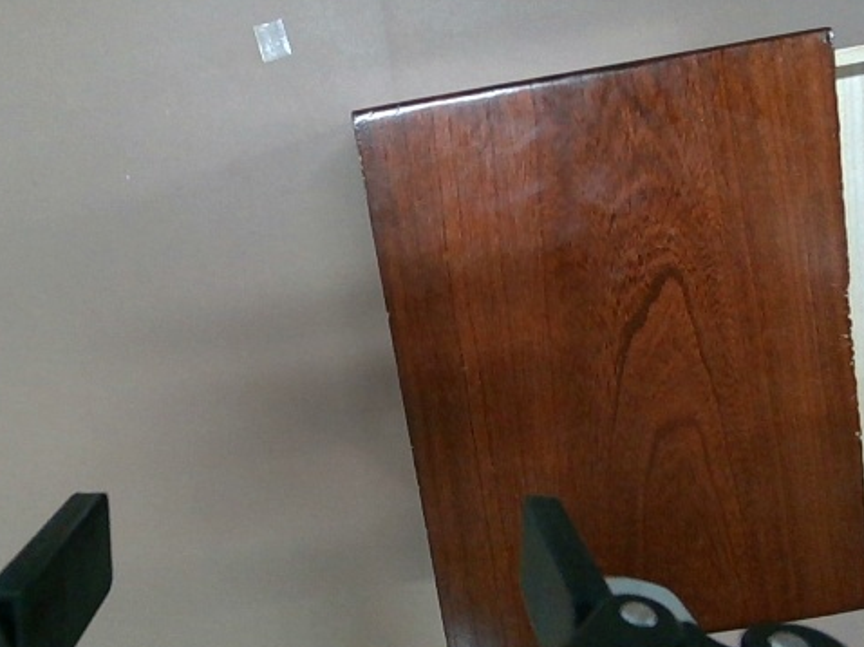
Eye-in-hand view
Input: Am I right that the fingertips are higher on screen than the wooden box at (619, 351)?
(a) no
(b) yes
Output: a
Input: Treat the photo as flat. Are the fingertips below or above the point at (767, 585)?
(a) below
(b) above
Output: b
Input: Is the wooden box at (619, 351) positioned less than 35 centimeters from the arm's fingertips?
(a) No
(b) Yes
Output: b
